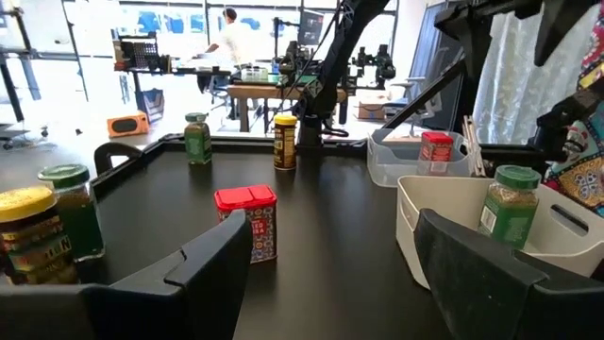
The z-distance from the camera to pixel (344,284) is 12 inches.
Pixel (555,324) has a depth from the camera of 2 inches.
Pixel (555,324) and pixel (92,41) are 171 inches apart.
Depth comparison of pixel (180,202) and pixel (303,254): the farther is pixel (180,202).
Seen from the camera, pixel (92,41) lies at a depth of 132 inches.
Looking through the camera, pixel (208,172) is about 22 inches away.
